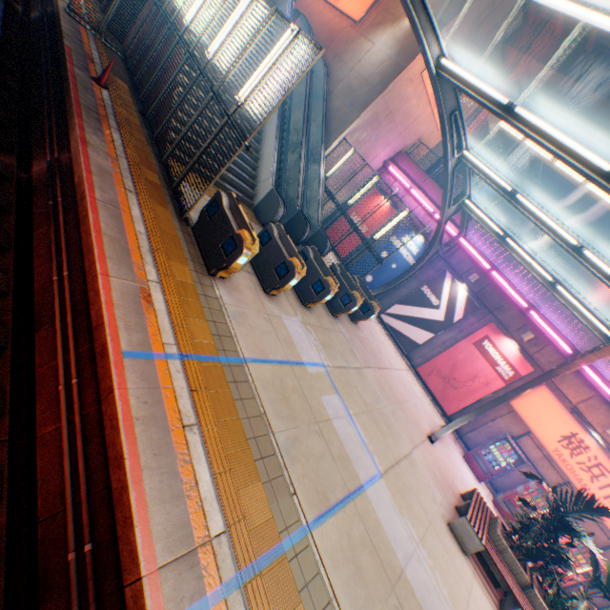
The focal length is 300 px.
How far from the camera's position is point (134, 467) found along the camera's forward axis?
11.4ft

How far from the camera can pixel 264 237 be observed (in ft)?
30.3

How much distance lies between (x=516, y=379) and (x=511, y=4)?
59.1ft

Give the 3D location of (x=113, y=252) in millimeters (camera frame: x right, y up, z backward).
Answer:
(-3351, 927, -5348)

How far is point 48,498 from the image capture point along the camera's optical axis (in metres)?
3.64

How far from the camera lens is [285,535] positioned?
173 inches

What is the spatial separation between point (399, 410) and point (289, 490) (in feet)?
23.9

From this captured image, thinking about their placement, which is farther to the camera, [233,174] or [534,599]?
[233,174]

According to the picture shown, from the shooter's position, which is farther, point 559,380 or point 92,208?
point 559,380

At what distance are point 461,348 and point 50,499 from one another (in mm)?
15746

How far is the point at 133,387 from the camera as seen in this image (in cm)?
408

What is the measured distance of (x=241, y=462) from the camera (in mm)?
4598

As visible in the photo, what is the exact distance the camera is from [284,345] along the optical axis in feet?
25.4

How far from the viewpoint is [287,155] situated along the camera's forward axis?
1505 centimetres

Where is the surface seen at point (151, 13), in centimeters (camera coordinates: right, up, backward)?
(-592, 1120, -1173)

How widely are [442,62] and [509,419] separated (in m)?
14.0

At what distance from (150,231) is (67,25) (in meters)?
9.88

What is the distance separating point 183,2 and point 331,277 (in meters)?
10.4

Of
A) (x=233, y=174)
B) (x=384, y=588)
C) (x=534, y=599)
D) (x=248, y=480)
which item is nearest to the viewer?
(x=248, y=480)

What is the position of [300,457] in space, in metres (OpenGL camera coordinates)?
(-0.08, -2.80, -5.62)

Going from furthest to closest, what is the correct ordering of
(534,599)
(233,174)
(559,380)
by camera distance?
(559,380)
(233,174)
(534,599)

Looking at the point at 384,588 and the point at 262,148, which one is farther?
the point at 262,148

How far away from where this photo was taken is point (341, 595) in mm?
4445
